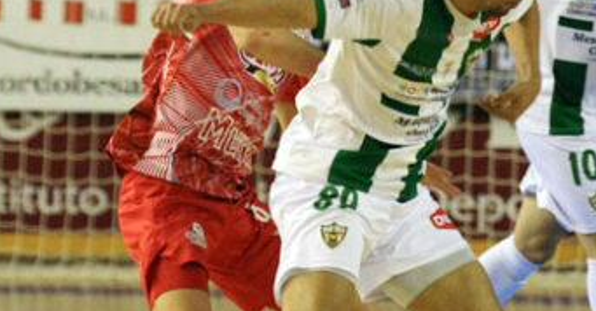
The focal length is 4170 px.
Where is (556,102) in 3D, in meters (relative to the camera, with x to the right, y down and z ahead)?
(0.97, -0.20, 15.67)

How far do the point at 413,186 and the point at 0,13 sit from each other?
67.1ft

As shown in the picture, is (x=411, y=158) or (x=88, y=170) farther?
(x=88, y=170)

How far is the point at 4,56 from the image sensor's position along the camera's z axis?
30.2 meters

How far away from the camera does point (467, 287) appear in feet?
32.1

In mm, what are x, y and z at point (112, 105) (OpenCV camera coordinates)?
(-1320, -355, 29820)

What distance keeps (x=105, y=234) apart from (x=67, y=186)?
0.47 meters

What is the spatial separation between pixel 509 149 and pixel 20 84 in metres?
3.63

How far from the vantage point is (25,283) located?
28.1 meters

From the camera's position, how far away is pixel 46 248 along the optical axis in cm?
3023

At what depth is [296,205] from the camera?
980cm

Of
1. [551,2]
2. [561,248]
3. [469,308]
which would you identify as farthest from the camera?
[561,248]

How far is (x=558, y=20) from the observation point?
15.9 metres

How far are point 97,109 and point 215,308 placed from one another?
208 inches

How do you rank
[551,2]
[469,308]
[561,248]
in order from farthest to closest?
[561,248] → [551,2] → [469,308]

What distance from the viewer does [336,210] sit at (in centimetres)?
970

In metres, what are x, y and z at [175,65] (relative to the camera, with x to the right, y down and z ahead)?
(-0.33, -0.24, 11.21)

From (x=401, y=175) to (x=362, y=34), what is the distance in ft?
1.70

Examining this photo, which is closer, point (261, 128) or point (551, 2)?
point (261, 128)

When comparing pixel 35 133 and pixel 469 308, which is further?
pixel 35 133

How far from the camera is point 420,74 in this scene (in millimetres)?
9777

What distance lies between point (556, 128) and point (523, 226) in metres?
0.52

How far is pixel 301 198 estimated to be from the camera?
32.2 ft
